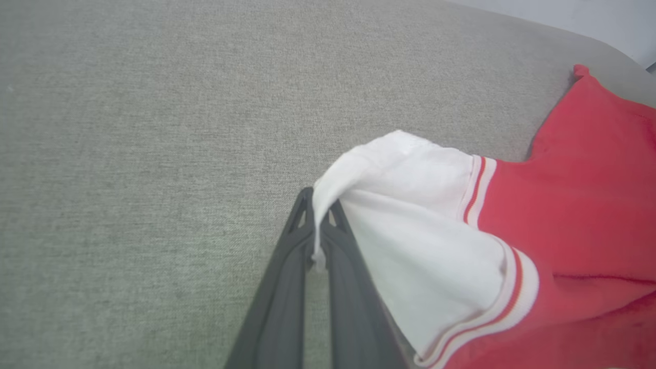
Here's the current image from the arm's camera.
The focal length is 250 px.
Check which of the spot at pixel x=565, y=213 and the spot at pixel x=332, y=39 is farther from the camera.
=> the spot at pixel x=332, y=39
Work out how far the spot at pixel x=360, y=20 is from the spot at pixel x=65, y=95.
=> about 259 mm
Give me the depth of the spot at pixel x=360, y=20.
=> about 262 mm
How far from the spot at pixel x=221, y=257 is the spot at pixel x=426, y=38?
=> about 288 mm
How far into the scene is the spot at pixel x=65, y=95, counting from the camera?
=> about 155 mm
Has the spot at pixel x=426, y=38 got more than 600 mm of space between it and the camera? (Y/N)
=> N
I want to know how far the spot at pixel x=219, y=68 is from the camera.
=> about 188 mm
